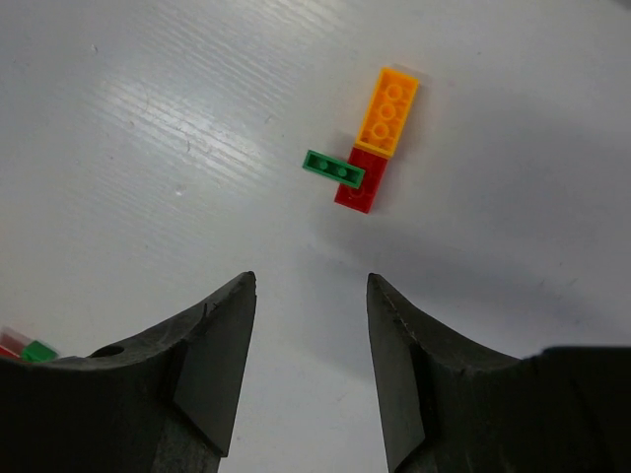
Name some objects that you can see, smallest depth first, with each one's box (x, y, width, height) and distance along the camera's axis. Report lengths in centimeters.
orange toy brick: [355, 68, 65, 92]; 15.3 cm
green toy brick: [303, 150, 62, 39]; 15.9 cm
red toy brick: [334, 147, 53, 66]; 16.5 cm
green toy brick: [21, 341, 37, 22]; 24.1 cm

